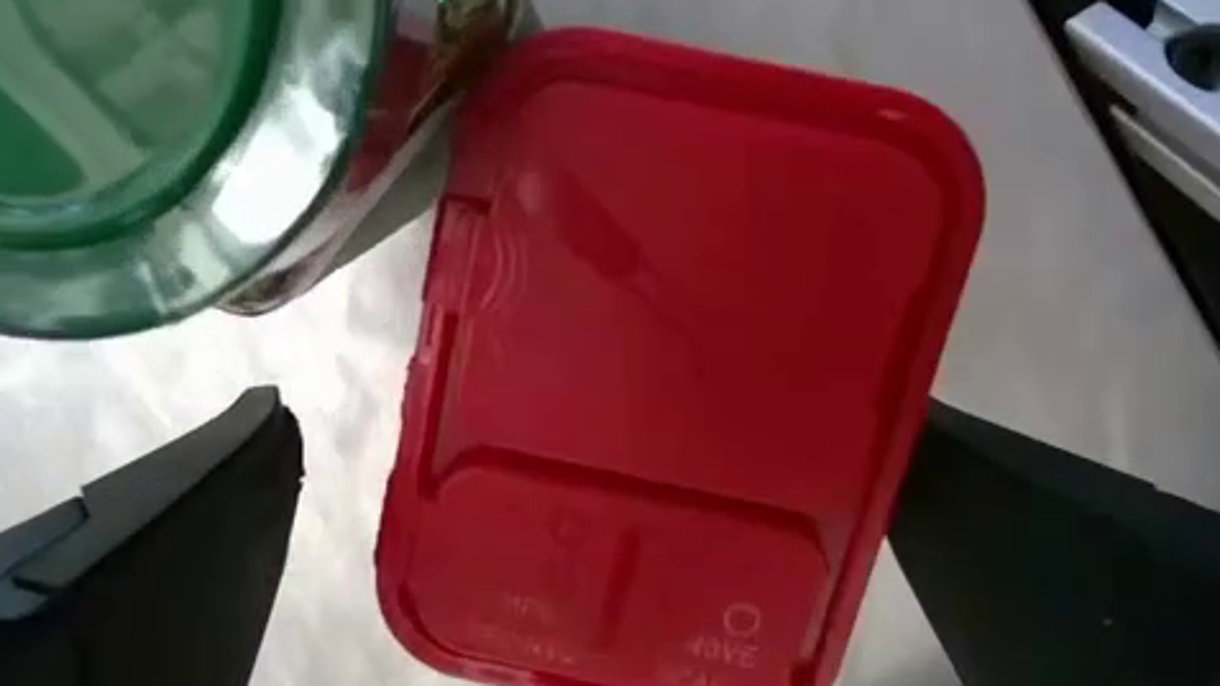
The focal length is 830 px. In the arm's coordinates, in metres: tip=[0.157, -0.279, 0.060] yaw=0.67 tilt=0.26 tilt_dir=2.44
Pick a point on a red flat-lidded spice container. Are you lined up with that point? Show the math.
Red flat-lidded spice container: pixel (676, 408)
Going straight down, the gripper lands at: (583, 432)
Gap right in the image: about 0.009 m
Gap up in the image: about 0.010 m
Image right, in the arm's axes = (cos(yaw), sin(yaw)) = (cos(0.67), sin(0.67)) = (0.784, 0.621)
Image up, in the arm's axes = (-sin(yaw), cos(yaw)) = (-0.621, 0.784)
Move = gap right * image right + gap up * image up = 0.009 * (0.784, 0.621) + 0.010 * (-0.621, 0.784) = (0.001, 0.013) m
Target = tip + move = (0.157, -0.279) + (0.001, 0.013) = (0.158, -0.266) m
Distance to move = sqrt(0.001^2 + 0.013^2) = 0.013 m
Lined up (within 0.02 m)? 0.013 < 0.02, so yes
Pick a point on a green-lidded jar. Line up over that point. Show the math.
Green-lidded jar: pixel (39, 49)
Going straight down, the gripper lands at: (583, 432)
Gap right in the image: about -0.034 m
Gap up in the image: about 0.039 m
Image right, in the arm's axes = (cos(yaw), sin(yaw)) = (cos(0.67), sin(0.67)) = (0.784, 0.621)
Image up, in the arm's axes = (-sin(yaw), cos(yaw)) = (-0.621, 0.784)
Move = gap right * image right + gap up * image up = -0.034 * (0.784, 0.621) + 0.039 * (-0.621, 0.784) = (-0.051, 0.009) m
Target = tip + move = (0.157, -0.279) + (-0.051, 0.009) = (0.106, -0.270) m
Distance to move = sqrt((-0.051)^2 + 0.009^2) = 0.052 m
Lined up to begin with (within 0.02 m)? 0.052 >= 0.02, so no
